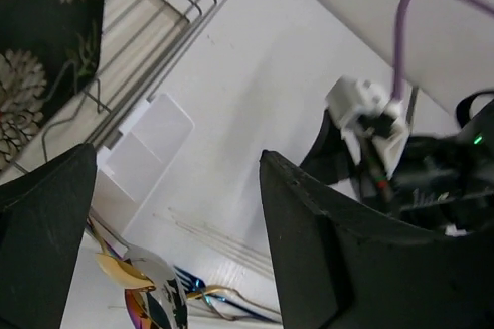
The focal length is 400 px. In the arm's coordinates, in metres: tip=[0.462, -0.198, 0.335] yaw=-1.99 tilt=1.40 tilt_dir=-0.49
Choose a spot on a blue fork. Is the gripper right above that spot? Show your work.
Blue fork: at (192, 283)
Where the gripper would land: (54, 262)
Offset right in the image ~ 0.159 m
Offset up in the image ~ -0.012 m
Image right, in the arm's axes = (cos(yaw), sin(yaw)) = (cos(-1.99), sin(-1.99)) = (-0.407, -0.913)
Image up, in the arm's axes = (-sin(yaw), cos(yaw)) = (0.913, -0.407)
Move = offset right * image right + offset up * image up = 0.159 * (-0.407, -0.913) + (-0.012) * (0.913, -0.407) = (-0.076, -0.140) m
Target = tip + move = (0.462, -0.198) + (-0.076, -0.140) = (0.386, -0.338) m
Distance to move = sqrt((-0.076)**2 + (-0.140)**2) = 0.159 m
Lined up (within 0.02 m)? 0.159 >= 0.02, so no
